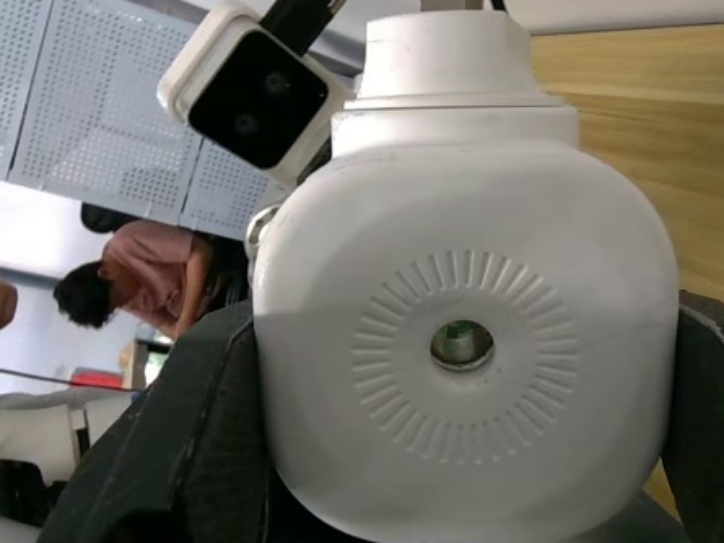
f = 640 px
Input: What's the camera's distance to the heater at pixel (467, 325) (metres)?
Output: 0.085 m
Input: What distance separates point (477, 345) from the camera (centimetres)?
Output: 8.6 cm
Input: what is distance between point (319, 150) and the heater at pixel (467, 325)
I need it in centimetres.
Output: 16.3 cm
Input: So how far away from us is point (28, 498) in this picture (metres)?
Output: 0.352 m
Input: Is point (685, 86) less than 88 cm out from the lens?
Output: yes
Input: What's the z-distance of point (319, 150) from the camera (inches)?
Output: 9.3 in
